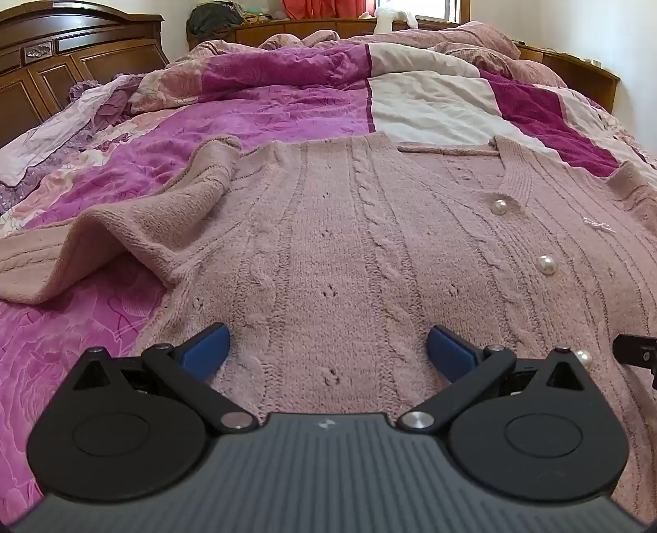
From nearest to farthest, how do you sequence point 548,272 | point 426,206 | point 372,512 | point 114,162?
1. point 372,512
2. point 548,272
3. point 426,206
4. point 114,162

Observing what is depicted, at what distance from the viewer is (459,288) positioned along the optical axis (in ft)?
0.508

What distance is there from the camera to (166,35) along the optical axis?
59.79 inches

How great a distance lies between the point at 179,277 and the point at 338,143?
8.85 inches

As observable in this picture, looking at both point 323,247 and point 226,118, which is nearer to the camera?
point 323,247

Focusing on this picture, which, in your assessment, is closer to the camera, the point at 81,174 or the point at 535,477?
the point at 535,477

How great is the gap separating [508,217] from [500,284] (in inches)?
2.92

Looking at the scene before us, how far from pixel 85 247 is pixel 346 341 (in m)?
0.168

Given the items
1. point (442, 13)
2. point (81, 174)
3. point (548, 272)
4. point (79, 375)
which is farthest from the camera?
point (442, 13)

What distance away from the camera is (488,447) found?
4.5cm

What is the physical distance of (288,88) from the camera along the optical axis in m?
0.592

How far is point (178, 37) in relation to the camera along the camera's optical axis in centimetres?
167.6

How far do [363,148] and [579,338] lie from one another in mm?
264

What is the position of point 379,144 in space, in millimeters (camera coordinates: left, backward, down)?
(-54, -313, -122)

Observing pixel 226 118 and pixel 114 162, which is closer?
pixel 114 162

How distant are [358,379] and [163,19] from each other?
230.3cm

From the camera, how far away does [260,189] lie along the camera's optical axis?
23.6 centimetres

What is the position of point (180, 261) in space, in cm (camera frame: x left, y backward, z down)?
(8.3, -16.0, 0.2)

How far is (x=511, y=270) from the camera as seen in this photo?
0.161 meters

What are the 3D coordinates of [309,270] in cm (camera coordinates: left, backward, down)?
(1.1, -16.9, 0.7)

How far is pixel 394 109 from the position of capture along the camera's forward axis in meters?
0.467

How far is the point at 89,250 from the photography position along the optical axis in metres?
0.153

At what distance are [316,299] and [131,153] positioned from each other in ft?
1.299
